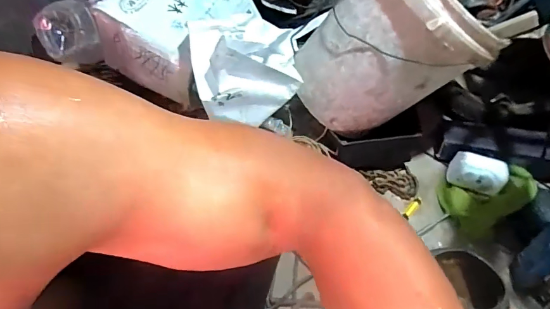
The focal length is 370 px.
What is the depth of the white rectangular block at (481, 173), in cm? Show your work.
Opposite edges: (448, 164), (507, 182)
True span ≈ 14.2 cm
Span in the image = √((507 - 448)² + (182 - 164)²) = 62 px
Depth = focal length · true span / span in the image = 370 · 14.2 / 62 = 84.7 cm
